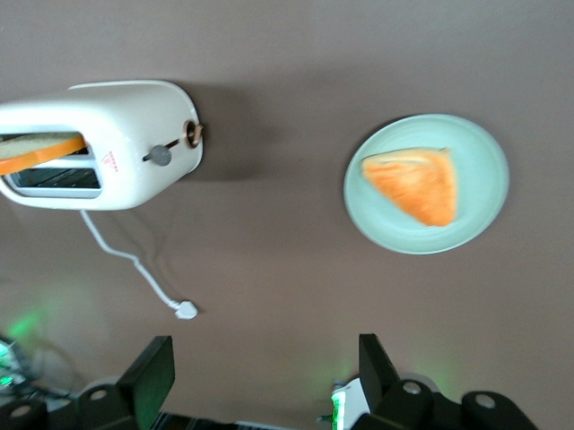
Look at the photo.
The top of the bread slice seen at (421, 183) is 1.8 in above the table.
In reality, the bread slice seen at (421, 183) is 3.8 in wide.
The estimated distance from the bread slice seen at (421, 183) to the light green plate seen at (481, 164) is 3.3 in.
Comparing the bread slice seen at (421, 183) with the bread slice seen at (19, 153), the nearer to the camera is the bread slice seen at (19, 153).
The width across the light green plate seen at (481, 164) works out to 8.1 in.
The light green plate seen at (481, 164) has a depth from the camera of 17.1 in.
